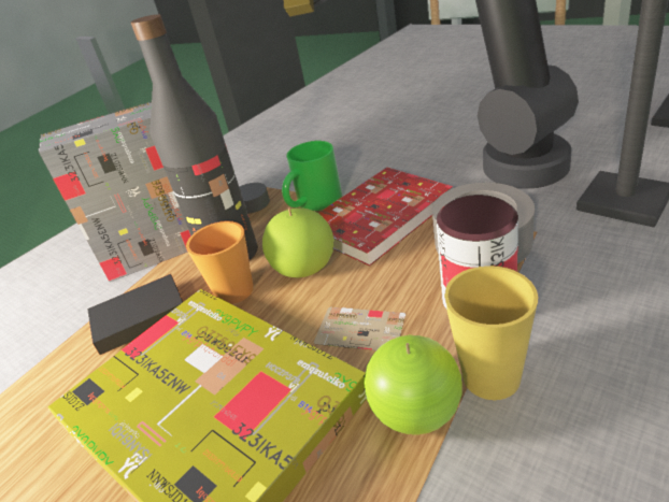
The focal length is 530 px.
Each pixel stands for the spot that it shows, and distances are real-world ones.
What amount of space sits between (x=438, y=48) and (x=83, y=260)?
36.49 inches

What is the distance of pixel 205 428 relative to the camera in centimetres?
45.0

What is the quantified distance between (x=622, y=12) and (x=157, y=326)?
2.493 meters

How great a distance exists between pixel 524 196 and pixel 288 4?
1.918 feet

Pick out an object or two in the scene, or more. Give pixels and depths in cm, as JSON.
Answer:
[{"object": "book", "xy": [381, 213], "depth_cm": 67.9}, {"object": "box", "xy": [212, 418], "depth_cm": 45.7}, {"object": "cylinder", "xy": [255, 197], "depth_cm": 76.8}, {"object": "card", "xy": [358, 328], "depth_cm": 55.0}]

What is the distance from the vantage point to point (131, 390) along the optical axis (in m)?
0.498

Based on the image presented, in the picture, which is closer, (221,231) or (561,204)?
(221,231)

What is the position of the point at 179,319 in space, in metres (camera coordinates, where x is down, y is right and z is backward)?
(0.072, -0.165, -0.567)

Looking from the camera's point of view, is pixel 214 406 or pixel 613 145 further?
pixel 613 145

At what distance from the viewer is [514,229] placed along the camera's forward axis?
468mm

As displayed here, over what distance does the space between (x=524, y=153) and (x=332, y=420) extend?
1.470ft

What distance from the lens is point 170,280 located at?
64.2 centimetres

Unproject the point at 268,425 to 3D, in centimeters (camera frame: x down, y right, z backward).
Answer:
(14.2, -5.4, -44.1)

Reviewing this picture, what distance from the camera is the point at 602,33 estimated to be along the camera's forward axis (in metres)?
1.135

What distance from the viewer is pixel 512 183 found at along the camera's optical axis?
702 mm

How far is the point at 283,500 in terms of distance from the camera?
1.370ft

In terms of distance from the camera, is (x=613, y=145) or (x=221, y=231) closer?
(x=221, y=231)

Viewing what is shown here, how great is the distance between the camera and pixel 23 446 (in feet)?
1.664
